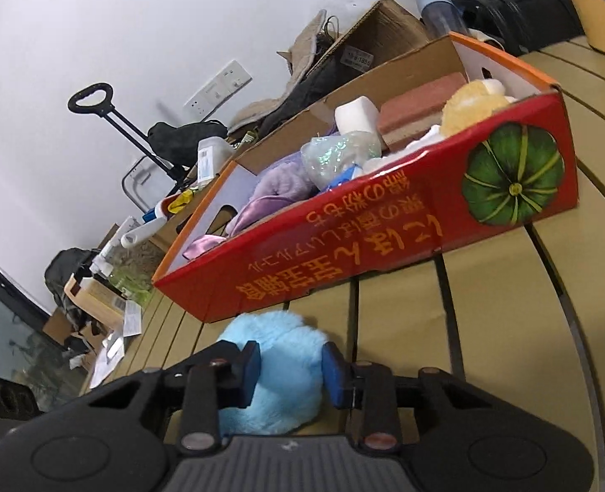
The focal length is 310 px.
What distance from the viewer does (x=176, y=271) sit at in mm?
235

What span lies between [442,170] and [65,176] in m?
1.61

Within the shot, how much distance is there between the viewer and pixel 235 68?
85.3cm

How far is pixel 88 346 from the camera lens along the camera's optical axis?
106.7cm

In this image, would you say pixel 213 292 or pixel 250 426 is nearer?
pixel 250 426

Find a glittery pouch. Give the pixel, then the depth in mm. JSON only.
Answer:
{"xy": [340, 157], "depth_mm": 236}

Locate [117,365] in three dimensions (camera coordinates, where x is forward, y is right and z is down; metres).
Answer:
(0.407, -0.295, 0.185)

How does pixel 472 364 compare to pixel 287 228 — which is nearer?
pixel 472 364

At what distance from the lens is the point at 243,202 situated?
1.247ft

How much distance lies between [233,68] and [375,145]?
2.695 feet

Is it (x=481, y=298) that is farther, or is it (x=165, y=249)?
(x=165, y=249)

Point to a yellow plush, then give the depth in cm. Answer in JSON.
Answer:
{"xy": [470, 104], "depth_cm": 15.5}

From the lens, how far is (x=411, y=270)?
0.587ft

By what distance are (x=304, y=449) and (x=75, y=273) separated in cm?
162.7

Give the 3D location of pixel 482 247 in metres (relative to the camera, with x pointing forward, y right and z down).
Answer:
(0.152, 0.099, -0.001)

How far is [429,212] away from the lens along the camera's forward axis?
0.15 m

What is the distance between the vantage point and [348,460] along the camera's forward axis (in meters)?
0.05

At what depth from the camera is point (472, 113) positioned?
151 millimetres

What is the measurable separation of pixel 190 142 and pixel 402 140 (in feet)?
2.30

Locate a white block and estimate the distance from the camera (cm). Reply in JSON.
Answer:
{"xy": [359, 113], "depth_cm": 27.0}
